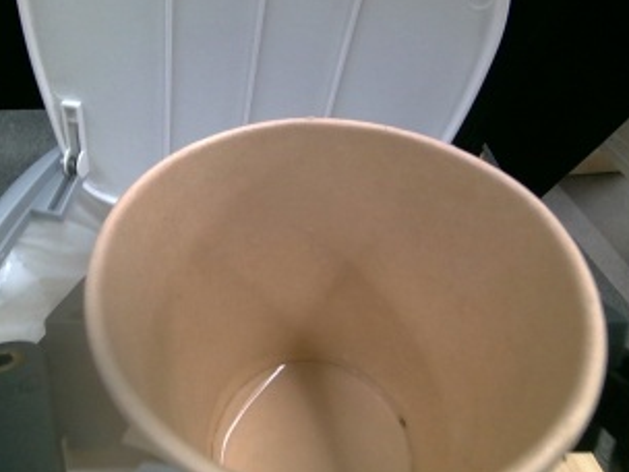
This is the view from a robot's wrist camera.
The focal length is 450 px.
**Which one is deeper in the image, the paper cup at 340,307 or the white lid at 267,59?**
the white lid

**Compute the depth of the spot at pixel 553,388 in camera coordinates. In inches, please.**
2.8 in

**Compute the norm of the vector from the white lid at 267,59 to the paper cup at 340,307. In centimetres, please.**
9.7 cm

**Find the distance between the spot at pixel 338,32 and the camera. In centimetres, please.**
16.5 cm

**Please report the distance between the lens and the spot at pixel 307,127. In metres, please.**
0.097 m

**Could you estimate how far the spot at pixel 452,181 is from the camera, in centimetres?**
9.5 cm

